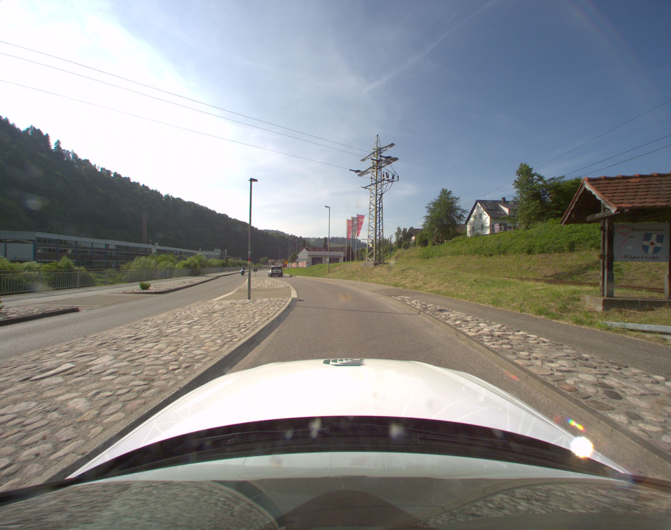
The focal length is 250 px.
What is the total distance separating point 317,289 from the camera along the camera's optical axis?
15.4m

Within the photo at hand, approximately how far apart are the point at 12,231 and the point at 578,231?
369ft

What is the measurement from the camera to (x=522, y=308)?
7.26 metres

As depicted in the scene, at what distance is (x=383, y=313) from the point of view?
24.7 ft

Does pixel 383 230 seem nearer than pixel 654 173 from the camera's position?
No

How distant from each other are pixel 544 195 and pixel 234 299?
4463cm

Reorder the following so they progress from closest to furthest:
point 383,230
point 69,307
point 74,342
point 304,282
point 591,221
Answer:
point 74,342
point 591,221
point 69,307
point 304,282
point 383,230

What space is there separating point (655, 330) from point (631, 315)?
3.19 ft

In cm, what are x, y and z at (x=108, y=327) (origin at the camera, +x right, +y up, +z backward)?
(-591, -161, -639)

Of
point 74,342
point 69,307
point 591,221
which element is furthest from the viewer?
point 69,307

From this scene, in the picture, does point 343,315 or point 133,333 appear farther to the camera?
point 343,315

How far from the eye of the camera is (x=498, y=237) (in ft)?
119

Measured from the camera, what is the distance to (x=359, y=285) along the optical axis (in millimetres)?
17044

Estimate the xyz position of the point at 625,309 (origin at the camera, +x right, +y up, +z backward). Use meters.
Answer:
(6.44, -1.03, -5.67)

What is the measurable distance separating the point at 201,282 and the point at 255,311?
2011cm

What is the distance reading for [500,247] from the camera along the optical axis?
32.8 m

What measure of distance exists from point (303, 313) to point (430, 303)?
4271 millimetres

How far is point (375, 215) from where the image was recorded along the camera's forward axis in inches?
988

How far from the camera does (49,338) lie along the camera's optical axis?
17.9ft

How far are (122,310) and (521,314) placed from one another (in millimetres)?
12802

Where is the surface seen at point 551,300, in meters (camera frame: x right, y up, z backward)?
(5.93, -1.03, -7.04)

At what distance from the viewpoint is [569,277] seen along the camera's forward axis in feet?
62.1
